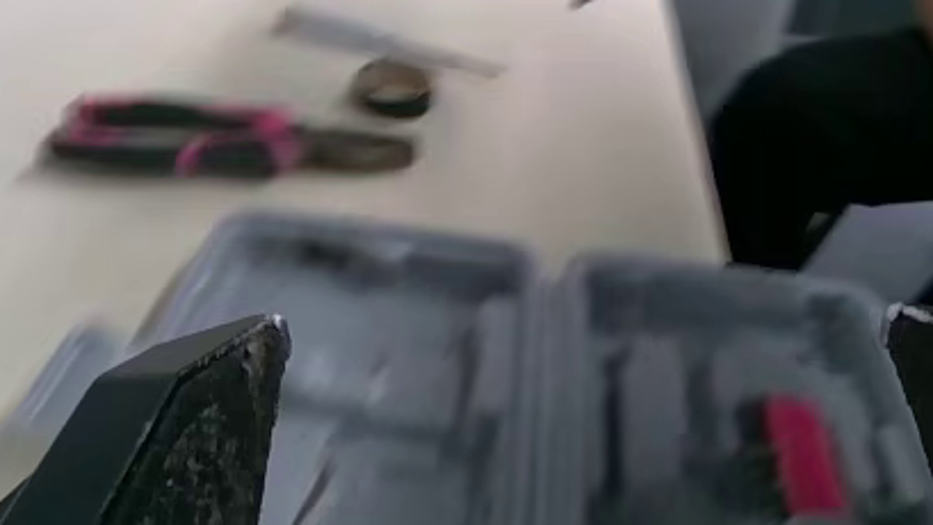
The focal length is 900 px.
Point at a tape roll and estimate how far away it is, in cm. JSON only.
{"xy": [395, 90], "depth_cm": 43.2}
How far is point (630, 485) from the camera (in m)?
0.257
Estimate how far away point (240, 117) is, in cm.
38.8
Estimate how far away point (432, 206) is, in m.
0.369
